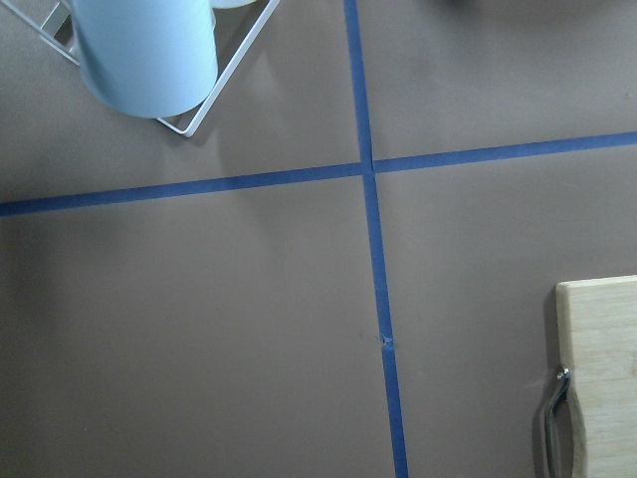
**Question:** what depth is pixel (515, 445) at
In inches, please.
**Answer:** about 14.1 inches

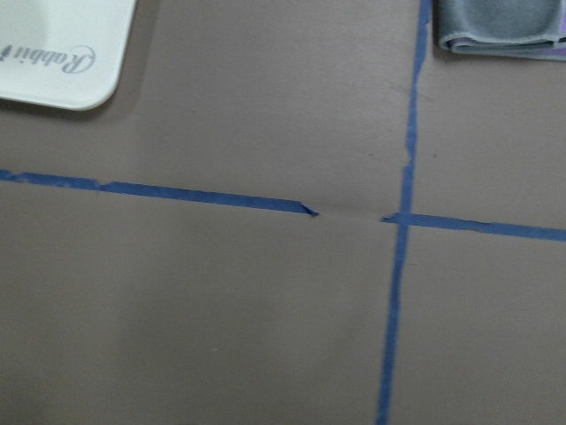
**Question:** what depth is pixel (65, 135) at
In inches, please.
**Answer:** about 14.4 inches

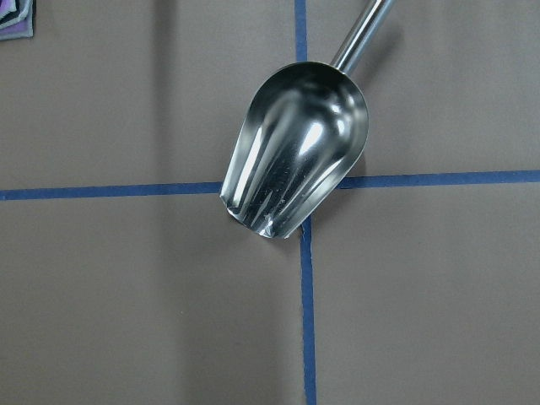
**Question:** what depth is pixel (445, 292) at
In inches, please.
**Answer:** about 12.8 inches

